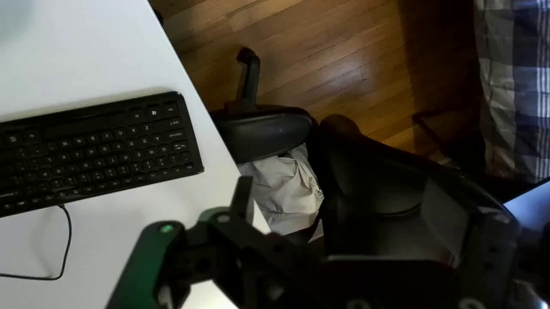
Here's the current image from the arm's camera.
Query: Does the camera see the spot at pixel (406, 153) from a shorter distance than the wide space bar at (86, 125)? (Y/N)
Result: N.
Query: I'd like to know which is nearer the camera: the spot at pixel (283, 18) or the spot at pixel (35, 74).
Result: The spot at pixel (35, 74).
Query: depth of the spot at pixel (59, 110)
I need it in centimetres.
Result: 44.5 cm.
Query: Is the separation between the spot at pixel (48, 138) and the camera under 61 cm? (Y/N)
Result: Y.
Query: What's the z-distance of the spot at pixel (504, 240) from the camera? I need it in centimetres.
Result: 9.8 cm.
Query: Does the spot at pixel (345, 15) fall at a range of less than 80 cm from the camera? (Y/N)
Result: N.
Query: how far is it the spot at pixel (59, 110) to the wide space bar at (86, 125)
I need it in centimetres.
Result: 4.4 cm.
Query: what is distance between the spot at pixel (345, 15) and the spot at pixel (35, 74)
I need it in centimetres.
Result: 103.4 cm.
